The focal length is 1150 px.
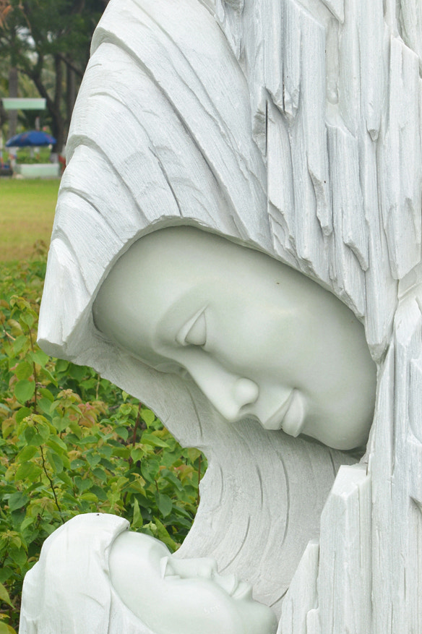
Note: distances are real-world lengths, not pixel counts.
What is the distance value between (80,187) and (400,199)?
1.69 ft

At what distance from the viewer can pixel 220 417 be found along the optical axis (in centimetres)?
213

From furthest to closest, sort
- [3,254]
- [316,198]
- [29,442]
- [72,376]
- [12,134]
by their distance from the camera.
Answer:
1. [12,134]
2. [3,254]
3. [72,376]
4. [29,442]
5. [316,198]

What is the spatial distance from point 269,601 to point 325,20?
105 centimetres

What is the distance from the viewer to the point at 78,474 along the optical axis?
3.25 m

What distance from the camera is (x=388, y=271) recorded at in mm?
1845

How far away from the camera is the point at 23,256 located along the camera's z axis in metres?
13.4

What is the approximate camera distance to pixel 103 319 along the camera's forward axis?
78.4 inches

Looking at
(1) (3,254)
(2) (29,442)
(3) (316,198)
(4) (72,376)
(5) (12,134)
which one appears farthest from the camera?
(5) (12,134)

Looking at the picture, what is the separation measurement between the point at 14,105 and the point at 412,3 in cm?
3323

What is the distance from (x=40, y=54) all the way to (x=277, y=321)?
30.6 metres

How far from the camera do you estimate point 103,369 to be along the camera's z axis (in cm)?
214

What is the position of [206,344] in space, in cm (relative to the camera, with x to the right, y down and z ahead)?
(-1, 4, 195)

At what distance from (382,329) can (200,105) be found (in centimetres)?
46

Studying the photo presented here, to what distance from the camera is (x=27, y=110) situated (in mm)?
39891

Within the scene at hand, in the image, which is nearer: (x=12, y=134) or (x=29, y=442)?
(x=29, y=442)

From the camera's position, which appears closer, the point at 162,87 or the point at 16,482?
the point at 162,87

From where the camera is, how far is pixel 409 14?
5.98ft

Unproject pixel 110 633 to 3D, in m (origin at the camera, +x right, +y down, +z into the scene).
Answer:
(-0.16, 0.52, 1.98)

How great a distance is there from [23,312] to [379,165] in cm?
261

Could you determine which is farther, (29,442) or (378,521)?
(29,442)

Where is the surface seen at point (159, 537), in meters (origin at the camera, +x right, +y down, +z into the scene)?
(-0.13, 0.56, 3.04)

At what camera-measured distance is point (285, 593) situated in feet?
6.98
